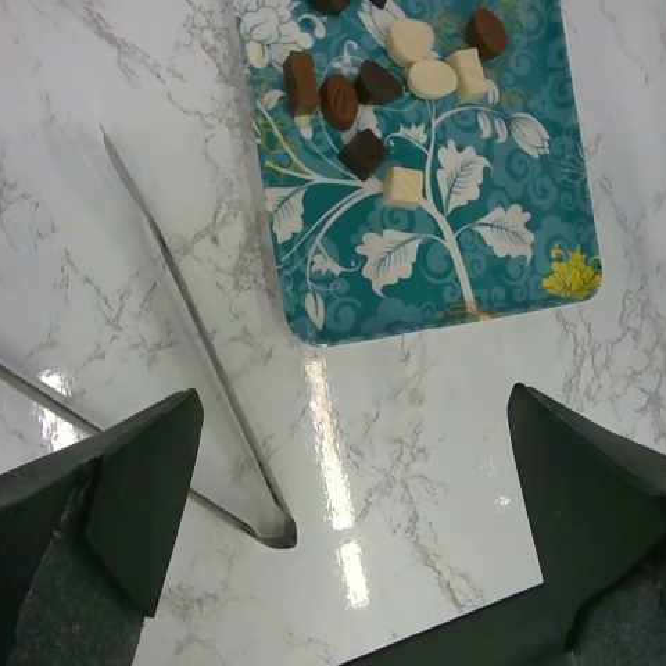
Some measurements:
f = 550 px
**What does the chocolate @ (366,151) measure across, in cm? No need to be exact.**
3 cm.

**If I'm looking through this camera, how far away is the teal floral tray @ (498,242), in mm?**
422 mm.

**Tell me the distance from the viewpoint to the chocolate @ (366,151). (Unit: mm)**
369 mm.

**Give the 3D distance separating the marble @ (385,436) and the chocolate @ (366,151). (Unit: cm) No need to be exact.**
20 cm.

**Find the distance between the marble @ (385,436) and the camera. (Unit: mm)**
387 mm.

